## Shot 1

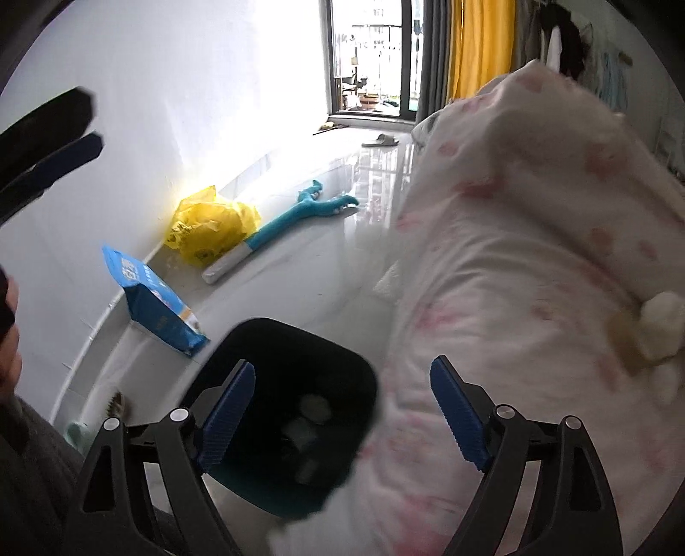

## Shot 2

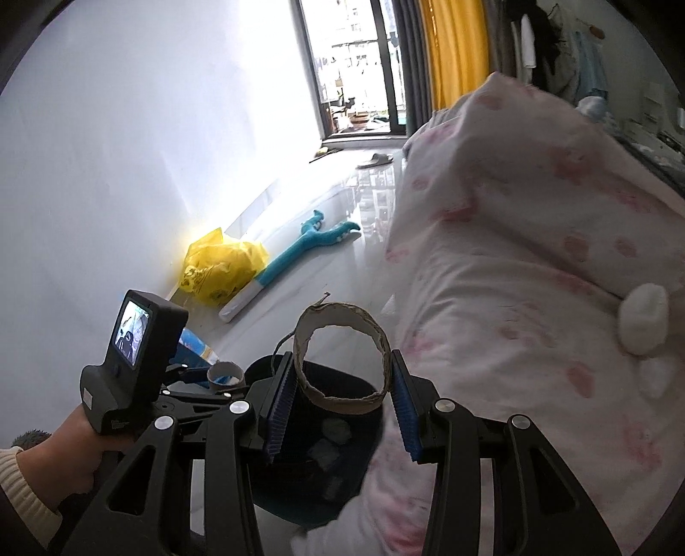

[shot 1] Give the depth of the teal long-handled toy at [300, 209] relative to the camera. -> 95.1 cm
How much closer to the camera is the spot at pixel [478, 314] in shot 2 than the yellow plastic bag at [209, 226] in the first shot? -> 55.5 cm
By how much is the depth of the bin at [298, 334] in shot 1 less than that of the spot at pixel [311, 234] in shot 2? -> 69.4 cm
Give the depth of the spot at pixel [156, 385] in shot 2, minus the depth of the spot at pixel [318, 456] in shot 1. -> -29.5 cm
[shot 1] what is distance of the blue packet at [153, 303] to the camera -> 46.2 cm
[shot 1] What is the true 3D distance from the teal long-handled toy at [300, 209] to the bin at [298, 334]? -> 71.7 cm
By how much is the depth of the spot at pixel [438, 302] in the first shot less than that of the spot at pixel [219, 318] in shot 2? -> 63.7 cm
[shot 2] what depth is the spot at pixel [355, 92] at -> 227.9 cm
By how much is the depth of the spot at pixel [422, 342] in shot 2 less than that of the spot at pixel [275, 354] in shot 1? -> 14.2 cm
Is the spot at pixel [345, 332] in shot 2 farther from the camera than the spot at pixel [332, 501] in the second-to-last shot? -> Yes
